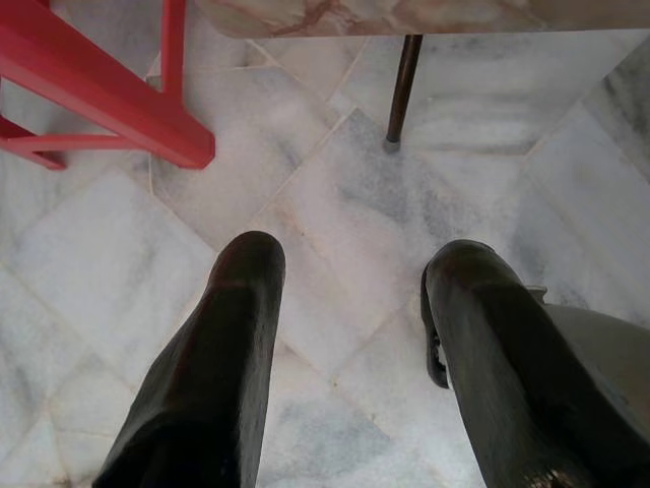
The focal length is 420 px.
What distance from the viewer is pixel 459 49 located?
2.069 feet

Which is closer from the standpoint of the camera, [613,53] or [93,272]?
[613,53]

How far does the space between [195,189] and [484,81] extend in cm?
49.8

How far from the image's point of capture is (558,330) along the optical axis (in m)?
0.066

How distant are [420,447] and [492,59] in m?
0.609

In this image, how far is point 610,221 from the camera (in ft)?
1.965

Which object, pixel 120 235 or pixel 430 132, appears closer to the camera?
pixel 430 132

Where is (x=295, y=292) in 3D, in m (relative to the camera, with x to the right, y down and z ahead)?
(-0.051, 0.084, 0.658)

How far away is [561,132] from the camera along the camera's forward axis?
0.612m

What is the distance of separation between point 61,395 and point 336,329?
51.1 cm

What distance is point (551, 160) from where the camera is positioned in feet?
2.009

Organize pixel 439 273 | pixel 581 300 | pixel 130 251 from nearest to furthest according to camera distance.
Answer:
1. pixel 439 273
2. pixel 581 300
3. pixel 130 251

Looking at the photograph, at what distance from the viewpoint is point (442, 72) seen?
2.079 ft

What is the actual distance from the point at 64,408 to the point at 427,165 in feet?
2.468

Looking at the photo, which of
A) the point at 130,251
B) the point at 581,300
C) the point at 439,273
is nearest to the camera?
the point at 439,273

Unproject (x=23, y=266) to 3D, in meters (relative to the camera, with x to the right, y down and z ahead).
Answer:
(-0.555, 0.050, 0.740)

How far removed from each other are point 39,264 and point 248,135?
453 mm

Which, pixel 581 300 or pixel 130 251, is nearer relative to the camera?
pixel 581 300

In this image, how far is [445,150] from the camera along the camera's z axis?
0.631 meters

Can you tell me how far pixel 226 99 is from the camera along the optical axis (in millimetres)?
684

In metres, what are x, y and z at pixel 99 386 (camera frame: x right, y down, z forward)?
(-0.397, 0.257, 0.704)

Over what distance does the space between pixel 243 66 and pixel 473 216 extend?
1.475ft

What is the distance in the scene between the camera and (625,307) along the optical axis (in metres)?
0.593
